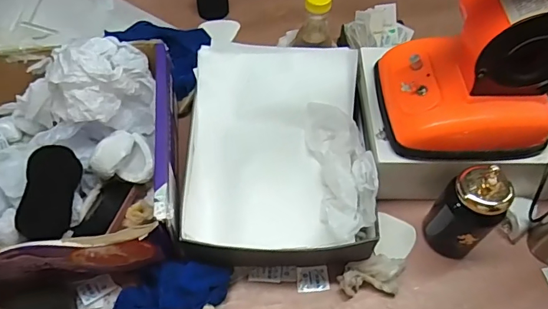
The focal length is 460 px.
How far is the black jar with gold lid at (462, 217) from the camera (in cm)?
61.7
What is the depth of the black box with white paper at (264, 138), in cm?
69.0
